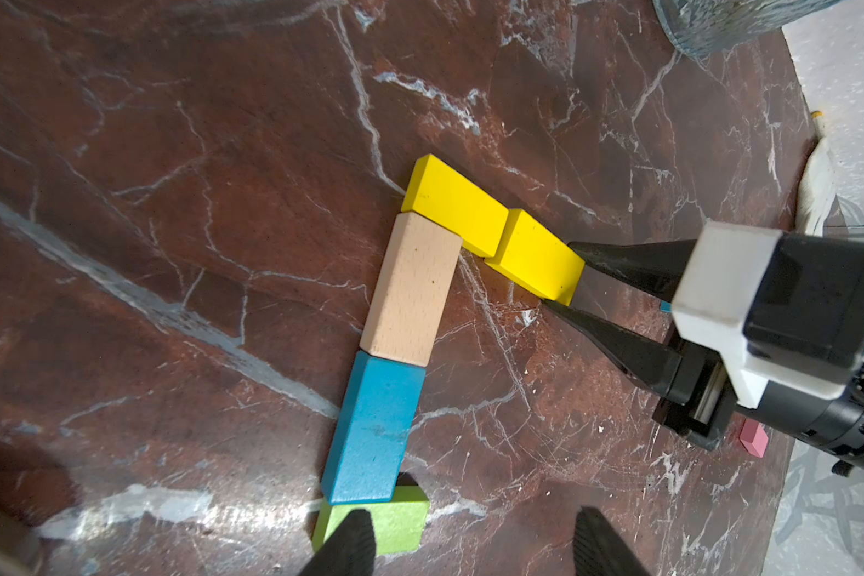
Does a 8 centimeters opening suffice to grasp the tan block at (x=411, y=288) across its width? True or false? true
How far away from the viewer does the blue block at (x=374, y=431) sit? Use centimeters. 15.9 centimeters
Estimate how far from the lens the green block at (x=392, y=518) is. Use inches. 6.8 inches
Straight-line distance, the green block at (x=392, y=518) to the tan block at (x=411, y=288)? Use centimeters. 10.2 centimeters
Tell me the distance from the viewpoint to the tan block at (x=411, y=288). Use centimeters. 16.0 centimeters
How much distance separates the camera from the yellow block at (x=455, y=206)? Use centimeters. 17.0 centimeters
